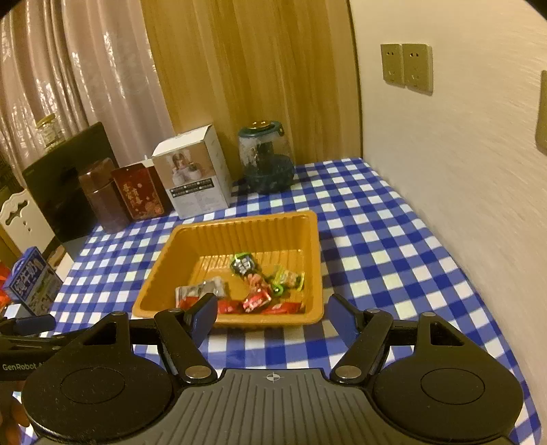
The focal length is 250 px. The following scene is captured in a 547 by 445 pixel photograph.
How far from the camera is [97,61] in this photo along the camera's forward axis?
0.985 meters

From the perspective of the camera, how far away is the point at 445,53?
0.238 m

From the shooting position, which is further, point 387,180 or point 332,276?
point 387,180

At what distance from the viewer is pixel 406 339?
79 mm

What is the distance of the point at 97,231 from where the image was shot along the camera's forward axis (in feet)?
2.147

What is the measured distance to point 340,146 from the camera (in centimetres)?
68.4

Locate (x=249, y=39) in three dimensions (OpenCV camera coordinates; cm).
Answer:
(-5.8, -47.0, 47.6)

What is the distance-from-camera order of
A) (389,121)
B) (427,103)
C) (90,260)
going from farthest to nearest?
(90,260)
(389,121)
(427,103)

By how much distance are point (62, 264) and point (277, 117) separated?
1.399m

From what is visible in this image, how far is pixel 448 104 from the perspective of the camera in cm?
28.5

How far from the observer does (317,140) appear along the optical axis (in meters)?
0.667

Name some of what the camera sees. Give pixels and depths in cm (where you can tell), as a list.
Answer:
- wall [444,154]: 33.7 cm
- blue carton [32,279]

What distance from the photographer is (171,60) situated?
0.480 metres

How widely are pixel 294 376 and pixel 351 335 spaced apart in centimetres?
4.6

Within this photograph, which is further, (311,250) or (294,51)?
(294,51)

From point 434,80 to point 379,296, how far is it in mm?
359

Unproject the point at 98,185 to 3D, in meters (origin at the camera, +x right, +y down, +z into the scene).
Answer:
(-0.462, -0.135, 0.552)

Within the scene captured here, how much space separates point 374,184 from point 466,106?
335 mm
